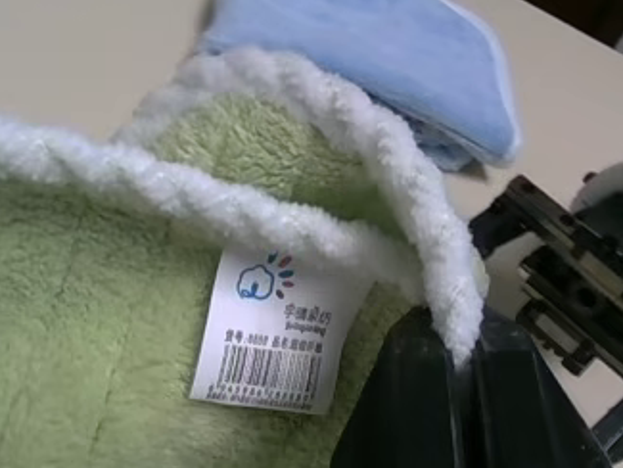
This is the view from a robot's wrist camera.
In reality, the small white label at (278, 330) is 26 millimeters wide.
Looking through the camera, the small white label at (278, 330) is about 142 millimeters away.
